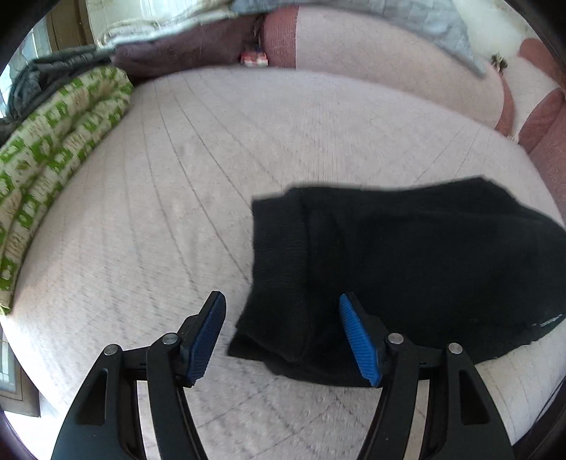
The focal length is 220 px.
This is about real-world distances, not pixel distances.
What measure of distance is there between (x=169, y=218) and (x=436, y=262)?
21.4 cm

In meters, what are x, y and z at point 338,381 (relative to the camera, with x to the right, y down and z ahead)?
(0.033, 0.084, 0.103)

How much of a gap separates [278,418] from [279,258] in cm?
9.9

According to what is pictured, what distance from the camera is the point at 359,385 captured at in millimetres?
102

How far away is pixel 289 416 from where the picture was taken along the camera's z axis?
96 millimetres

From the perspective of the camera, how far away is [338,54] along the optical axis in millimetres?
364

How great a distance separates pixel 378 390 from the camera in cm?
10.2

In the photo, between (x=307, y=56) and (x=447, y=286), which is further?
(x=307, y=56)

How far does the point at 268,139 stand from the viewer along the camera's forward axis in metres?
0.226

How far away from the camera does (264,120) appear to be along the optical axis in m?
0.249

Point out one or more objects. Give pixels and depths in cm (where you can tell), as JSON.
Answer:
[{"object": "black pants", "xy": [407, 265], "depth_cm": 12.6}, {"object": "green-and-cream patterned quilt", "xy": [53, 142]}, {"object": "pale quilted cushion", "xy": [212, 159], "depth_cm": 20.8}]

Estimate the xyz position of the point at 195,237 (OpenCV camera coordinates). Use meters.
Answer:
(-0.067, 0.000, 0.161)

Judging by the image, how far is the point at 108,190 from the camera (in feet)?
0.625

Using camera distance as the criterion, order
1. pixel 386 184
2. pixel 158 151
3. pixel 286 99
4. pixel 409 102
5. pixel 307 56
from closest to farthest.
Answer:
pixel 386 184 < pixel 158 151 < pixel 286 99 < pixel 409 102 < pixel 307 56

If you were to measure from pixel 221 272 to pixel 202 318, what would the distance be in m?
0.061

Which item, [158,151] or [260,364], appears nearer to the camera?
[260,364]

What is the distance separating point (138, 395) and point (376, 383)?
0.146 metres

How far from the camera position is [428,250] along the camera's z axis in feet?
0.423
